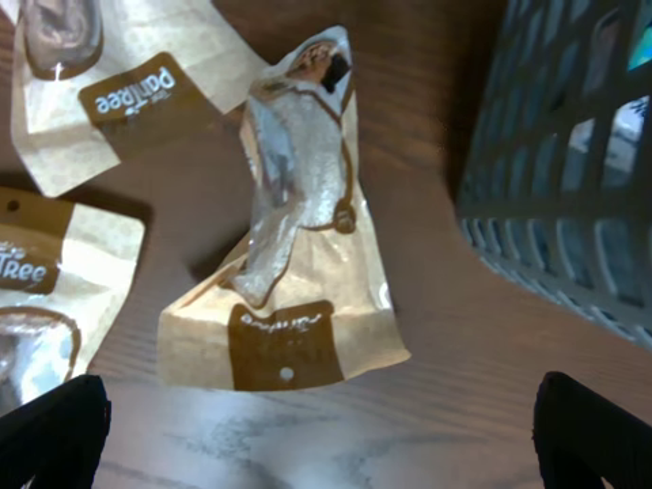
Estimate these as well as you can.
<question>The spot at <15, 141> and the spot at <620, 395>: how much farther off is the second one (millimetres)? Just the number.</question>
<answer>99</answer>
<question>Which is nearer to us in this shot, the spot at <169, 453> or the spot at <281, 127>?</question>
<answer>spot at <281, 127></answer>
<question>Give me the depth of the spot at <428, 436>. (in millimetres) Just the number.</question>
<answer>325</answer>
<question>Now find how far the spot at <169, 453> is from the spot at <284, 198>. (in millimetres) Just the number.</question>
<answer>203</answer>
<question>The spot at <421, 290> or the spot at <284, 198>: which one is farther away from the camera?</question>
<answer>spot at <421, 290></answer>
